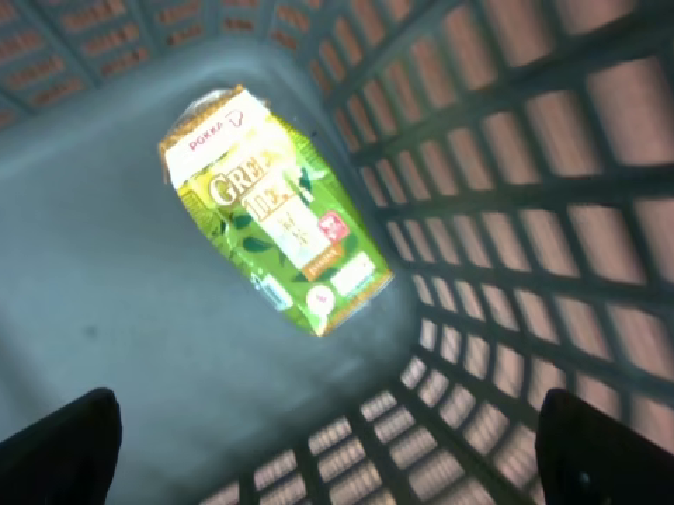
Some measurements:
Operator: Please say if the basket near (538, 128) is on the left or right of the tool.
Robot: right
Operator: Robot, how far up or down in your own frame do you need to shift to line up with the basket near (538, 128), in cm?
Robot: 4.6 centimetres up
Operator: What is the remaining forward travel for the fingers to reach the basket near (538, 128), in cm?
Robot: around 6.9 centimetres
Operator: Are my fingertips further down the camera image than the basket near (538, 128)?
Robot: yes
